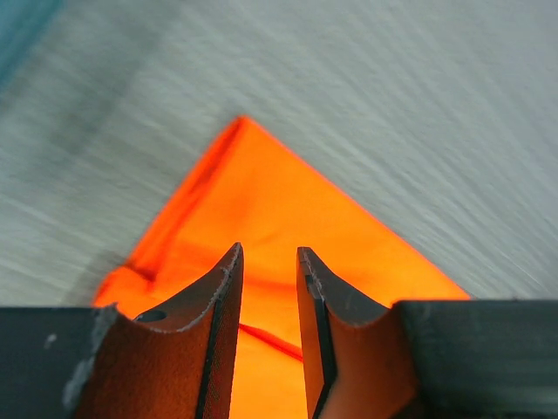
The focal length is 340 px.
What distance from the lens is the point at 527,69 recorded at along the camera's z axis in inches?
13.07

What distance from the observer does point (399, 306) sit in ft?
0.126

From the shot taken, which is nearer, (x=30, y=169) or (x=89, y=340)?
(x=89, y=340)

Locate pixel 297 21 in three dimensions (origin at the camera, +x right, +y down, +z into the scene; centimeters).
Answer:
(1.2, -12.8, 22.9)

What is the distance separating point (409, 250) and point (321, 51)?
17.8cm

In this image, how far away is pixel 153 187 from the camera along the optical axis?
0.674ft

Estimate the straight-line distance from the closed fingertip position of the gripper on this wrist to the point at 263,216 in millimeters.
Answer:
89

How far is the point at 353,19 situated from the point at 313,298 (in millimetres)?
232

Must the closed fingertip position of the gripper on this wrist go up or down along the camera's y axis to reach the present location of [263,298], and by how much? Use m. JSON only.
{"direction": "down", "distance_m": 0.043}

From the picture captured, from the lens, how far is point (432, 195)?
301 mm

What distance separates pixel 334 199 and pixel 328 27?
122 mm

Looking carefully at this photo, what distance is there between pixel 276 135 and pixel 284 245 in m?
0.077

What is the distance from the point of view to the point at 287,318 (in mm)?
253

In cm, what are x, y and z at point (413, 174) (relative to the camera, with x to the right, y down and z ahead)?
(11.3, -3.1, 28.9)

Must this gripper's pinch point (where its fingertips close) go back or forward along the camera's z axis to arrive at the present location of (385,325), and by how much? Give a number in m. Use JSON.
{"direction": "back", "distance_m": 0.108}

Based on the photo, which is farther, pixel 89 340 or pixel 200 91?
pixel 200 91

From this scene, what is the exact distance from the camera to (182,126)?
208 mm

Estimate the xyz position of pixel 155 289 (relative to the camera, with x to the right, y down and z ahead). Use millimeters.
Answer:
(-77, 48, 212)

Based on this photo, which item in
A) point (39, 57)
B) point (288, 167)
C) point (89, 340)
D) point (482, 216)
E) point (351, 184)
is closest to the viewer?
point (89, 340)

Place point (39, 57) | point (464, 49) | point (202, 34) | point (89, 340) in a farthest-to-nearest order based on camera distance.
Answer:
point (464, 49)
point (202, 34)
point (39, 57)
point (89, 340)

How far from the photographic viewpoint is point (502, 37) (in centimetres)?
31.2

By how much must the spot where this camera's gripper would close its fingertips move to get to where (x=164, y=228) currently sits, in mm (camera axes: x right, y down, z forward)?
(-68, -8, 61)

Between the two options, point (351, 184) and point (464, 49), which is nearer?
point (351, 184)

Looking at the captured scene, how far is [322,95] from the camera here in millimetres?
244

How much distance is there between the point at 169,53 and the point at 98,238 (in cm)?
11.6

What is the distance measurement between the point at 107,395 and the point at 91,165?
0.186 meters

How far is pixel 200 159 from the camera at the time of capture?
8.46 inches
